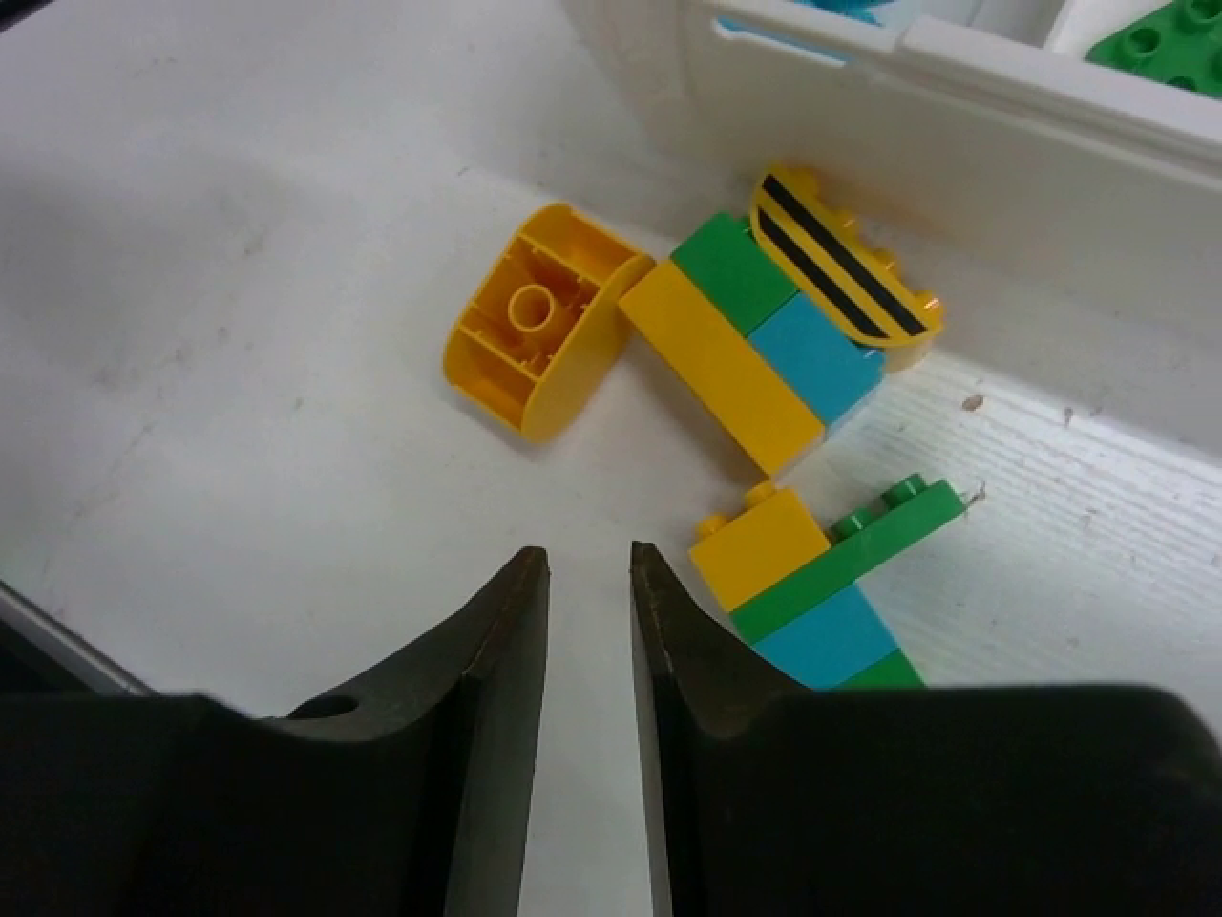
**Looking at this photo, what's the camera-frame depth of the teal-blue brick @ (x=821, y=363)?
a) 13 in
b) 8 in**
b) 8 in

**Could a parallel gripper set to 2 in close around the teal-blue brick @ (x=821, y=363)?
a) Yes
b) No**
a) Yes

